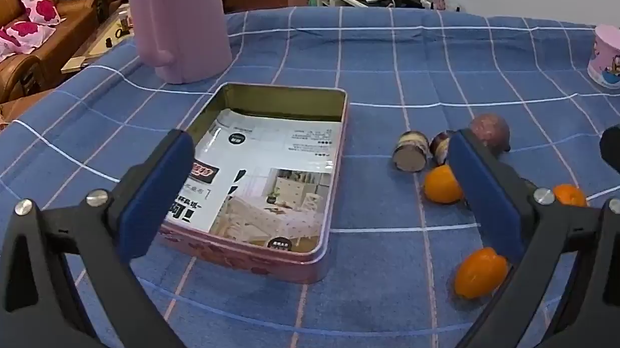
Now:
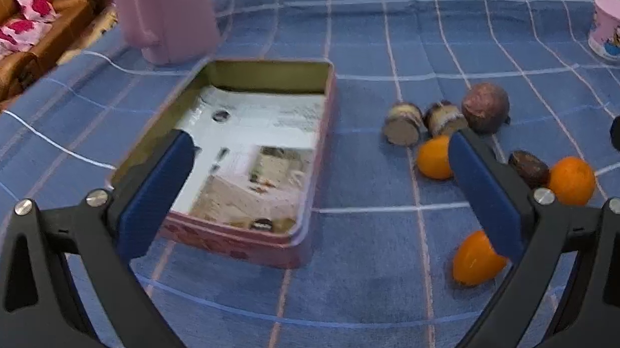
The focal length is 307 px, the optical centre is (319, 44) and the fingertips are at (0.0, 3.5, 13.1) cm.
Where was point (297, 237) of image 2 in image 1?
[316, 255]
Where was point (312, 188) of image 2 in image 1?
[330, 209]
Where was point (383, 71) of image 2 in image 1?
[391, 99]
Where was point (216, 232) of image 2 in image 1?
[237, 249]
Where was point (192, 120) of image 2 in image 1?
[209, 142]
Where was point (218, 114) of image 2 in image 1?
[234, 137]
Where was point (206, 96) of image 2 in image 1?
[222, 119]
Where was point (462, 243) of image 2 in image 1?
[464, 261]
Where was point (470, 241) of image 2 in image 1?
[471, 259]
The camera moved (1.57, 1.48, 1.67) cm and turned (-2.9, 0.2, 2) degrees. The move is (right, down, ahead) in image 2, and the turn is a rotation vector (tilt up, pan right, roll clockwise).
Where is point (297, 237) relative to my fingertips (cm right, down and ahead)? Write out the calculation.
Match in image 1: (316, 255)
Lens distortion: too large to triangulate
Depth ≈ 14.9 cm
Right of the camera ≈ -1.3 cm
Down from the camera ≈ 11.0 cm
From the fingertips = (right, down, depth) − fingertips = (-1.3, 11.0, 14.9) − (0.0, 3.5, 13.1) = (-1.3, 7.5, 1.8) cm
Between the fingers? no
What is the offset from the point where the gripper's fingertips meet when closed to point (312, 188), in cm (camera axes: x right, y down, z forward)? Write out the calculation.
Match in image 1: (330, 209)
Lens distortion: too large to triangulate
Depth ≈ 18.2 cm
Right of the camera ≈ -0.5 cm
Down from the camera ≈ 9.2 cm
From the fingertips = (right, down, depth) − fingertips = (-0.5, 9.2, 18.2) − (0.0, 3.5, 13.1) = (-0.5, 5.7, 5.1) cm
Between the fingers? no
